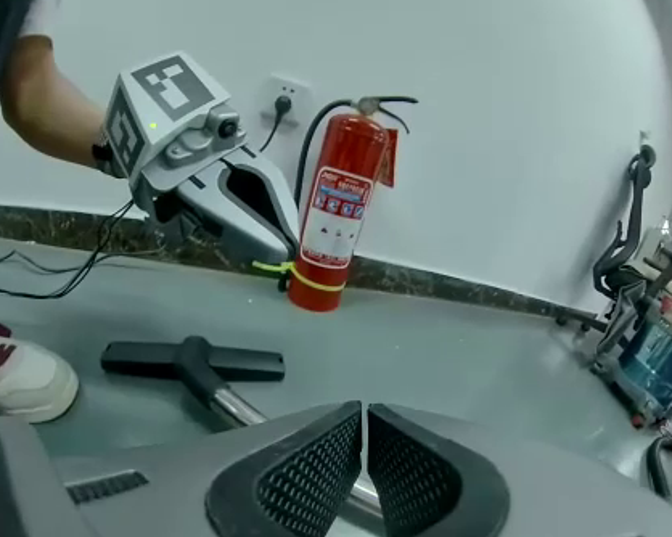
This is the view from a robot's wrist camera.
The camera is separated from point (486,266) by 79.2 cm.
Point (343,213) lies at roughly 46.0 cm from the camera.
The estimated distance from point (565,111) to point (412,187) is 72.0 cm.
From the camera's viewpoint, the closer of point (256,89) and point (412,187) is point (256,89).
